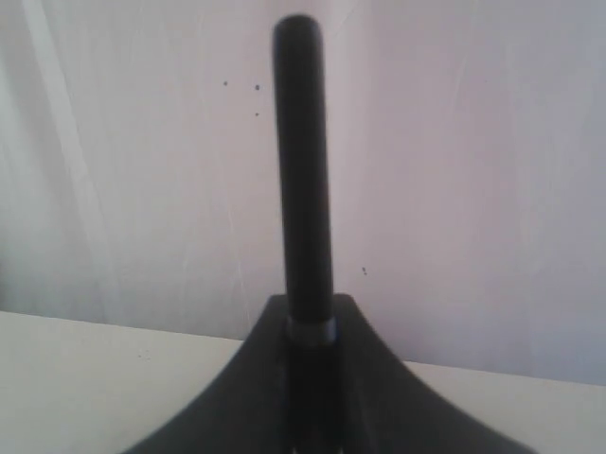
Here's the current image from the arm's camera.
Prompt: Quick one: depth of the spot at pixel (165, 214)? Report lengths in millimetres. Return JSON.
Response: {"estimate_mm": 883}

Prompt: What's the distance from my viewpoint to the spot at pixel (325, 351)? Report lengths in millimetres. Return JSON.
Response: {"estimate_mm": 93}

Prompt: Tell me how far into the scene the spot at pixel (456, 48) sits, measured from the camera. Report lengths in millimetres. Return JSON.
Response: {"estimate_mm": 600}

Prompt: Distance of the spot at pixel (44, 105) from the lens? Report lengths in millimetres. Return JSON.
Response: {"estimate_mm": 960}

Prompt: the depth at the spot at pixel (401, 41)? Report lengths in millimetres. Return JSON.
Response: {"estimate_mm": 627}

Prompt: the depth at the spot at pixel (401, 119)? Report lengths in millimetres. Return JSON.
Response: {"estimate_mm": 648}

Prompt: If I'm looking through this camera, how far away is the spot at pixel (588, 138)? Report lengths in millimetres. Return JSON.
Response: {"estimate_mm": 558}

